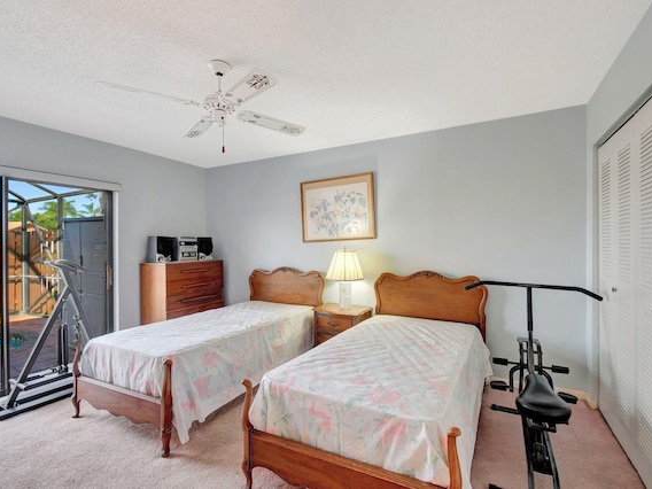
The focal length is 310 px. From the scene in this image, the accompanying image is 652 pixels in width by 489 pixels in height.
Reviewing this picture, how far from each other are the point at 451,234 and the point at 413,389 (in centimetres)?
194

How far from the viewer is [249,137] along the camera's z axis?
339 cm

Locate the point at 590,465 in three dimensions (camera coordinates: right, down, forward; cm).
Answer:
(163, 136, 190)

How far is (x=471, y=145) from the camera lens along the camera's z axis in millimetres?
3057

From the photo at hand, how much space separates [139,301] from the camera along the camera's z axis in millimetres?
3897

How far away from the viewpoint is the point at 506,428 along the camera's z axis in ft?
7.54

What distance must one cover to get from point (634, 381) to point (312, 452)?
1.95 m

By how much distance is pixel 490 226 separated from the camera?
9.83 feet

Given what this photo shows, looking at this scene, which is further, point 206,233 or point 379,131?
point 206,233

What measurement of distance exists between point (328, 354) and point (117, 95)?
100 inches

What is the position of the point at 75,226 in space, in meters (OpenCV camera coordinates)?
(-2.79, -0.20, 3.47)

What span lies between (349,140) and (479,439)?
301 cm

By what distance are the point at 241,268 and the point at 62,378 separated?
7.21 ft

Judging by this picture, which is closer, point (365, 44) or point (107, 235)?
point (365, 44)

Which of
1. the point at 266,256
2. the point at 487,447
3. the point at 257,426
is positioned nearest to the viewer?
the point at 257,426

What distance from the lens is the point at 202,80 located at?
7.25 feet

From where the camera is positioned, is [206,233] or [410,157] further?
[206,233]

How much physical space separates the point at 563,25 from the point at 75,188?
4.42 meters

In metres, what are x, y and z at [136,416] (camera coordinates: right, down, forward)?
(-1.34, 1.21, 2.19)

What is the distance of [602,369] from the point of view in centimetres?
241

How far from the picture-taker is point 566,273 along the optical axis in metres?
2.72

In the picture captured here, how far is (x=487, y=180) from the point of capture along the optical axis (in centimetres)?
300

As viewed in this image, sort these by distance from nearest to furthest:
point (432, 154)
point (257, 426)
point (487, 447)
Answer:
1. point (257, 426)
2. point (487, 447)
3. point (432, 154)
